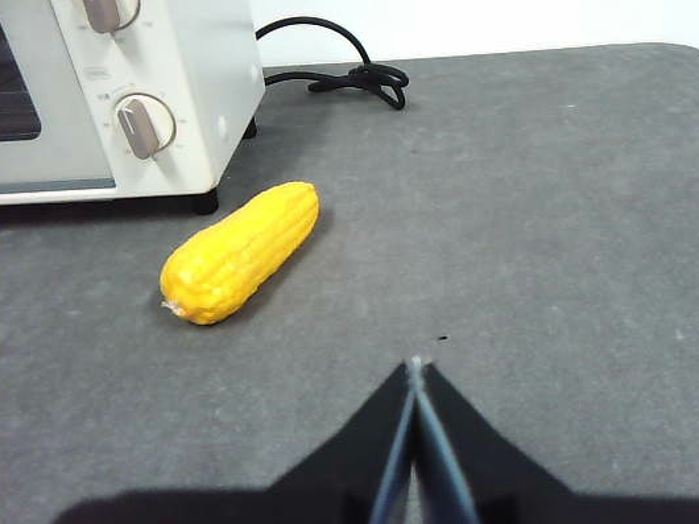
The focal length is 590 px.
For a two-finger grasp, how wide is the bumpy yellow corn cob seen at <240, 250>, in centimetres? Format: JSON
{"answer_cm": 4.3}
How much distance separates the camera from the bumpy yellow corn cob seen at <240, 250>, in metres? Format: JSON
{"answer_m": 0.328}
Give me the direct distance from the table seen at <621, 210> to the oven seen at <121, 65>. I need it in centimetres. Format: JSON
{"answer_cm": 33.2}
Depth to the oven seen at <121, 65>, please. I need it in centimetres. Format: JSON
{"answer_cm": 35.0}
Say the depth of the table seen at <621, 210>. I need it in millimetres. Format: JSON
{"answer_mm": 417}
